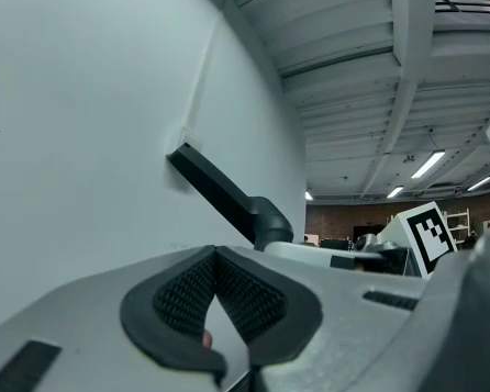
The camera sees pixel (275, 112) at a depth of 1.156 meters.
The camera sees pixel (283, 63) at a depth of 1.271 meters.
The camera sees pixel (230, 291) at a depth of 0.100 meters.
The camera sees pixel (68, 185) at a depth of 0.195 meters.
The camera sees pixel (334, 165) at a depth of 3.471 meters.
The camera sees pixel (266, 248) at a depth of 0.151 meters.
